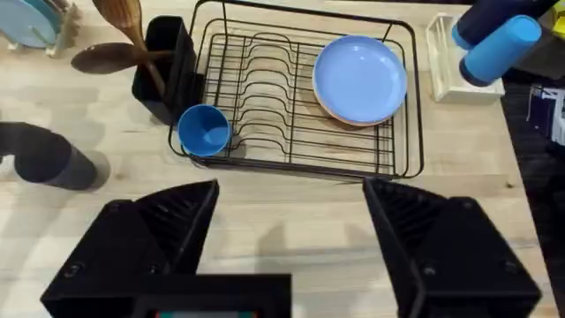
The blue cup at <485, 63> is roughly 6.4 centimeters across.
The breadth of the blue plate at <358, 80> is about 17.3 centimeters.
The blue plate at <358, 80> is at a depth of 61.1 centimeters.
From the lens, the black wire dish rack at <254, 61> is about 65.0 centimeters away.
